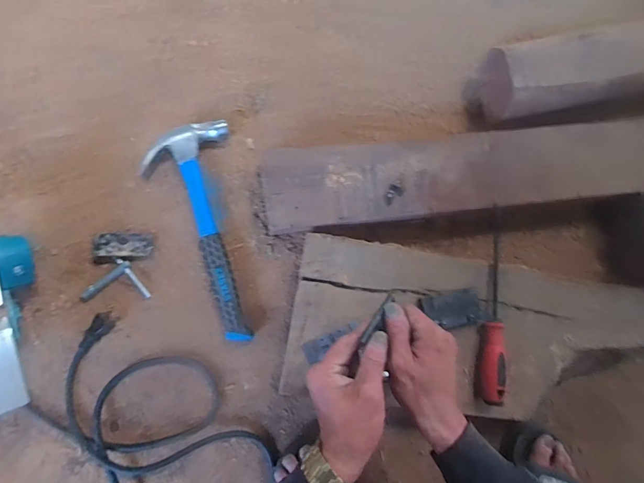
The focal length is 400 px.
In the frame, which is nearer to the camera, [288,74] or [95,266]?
[95,266]

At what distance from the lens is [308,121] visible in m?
0.64

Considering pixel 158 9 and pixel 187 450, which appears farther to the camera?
pixel 158 9

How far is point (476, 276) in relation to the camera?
1.803 feet

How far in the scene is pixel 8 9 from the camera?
1.953 ft

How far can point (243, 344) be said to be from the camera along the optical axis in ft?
1.89

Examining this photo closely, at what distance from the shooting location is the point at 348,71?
2.109 feet

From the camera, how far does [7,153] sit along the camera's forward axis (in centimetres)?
56.4

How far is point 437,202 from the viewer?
1.867ft

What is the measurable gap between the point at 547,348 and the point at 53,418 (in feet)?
2.23

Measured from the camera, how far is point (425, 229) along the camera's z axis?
0.62 metres

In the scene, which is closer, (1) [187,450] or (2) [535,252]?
(1) [187,450]

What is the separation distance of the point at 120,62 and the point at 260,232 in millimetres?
338

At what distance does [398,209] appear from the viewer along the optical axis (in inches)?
21.99

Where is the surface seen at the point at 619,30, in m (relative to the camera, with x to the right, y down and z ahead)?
(0.430, -0.305, 0.576)

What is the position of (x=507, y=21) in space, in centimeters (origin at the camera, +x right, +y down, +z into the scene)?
(31.5, -37.4, 67.6)

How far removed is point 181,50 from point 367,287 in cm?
46.1

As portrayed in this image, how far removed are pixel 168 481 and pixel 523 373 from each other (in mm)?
510

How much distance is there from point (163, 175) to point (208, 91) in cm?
14.9

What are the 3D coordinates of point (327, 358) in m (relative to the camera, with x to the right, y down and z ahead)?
(0.005, 0.116, 0.394)

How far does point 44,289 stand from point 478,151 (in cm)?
64.4
